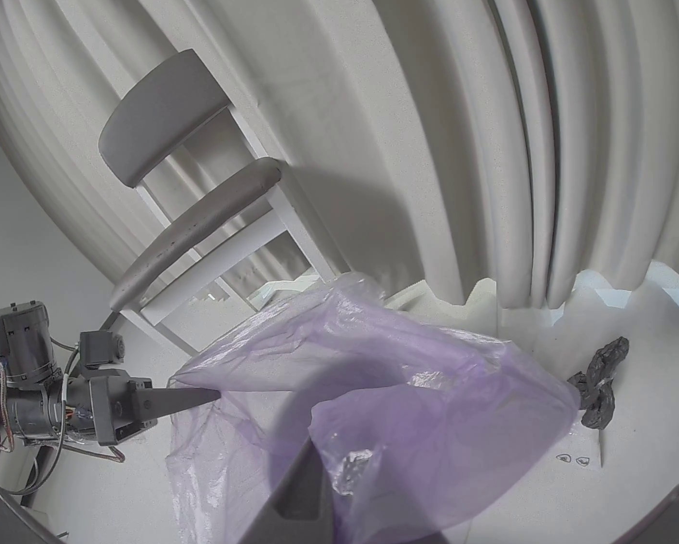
- How far back from the lens is the surface at [434, 93]? Answer in centimetres. Use a full sentence.
- Along the camera's viewing axis, the surface at [434, 93] is 30.4 cm out.
- For this image, determine the depth of the surface at [537, 285]. Answer in centimetres. Use a full sentence.
- The distance between the lens and the surface at [537, 285] is 39.2 cm.
- Depth estimate for the surface at [142, 228], please. Answer in centimetres. Use a full sentence.
- From the viewpoint of this photo, the surface at [142, 228] is 92.9 cm away.
- Out of the surface at [205, 95] and the surface at [338, 78], which one is the farther away? Use a full sentence.
- In terms of distance to the camera, between the surface at [205, 95] and the surface at [338, 78] the larger belongs to the surface at [205, 95].
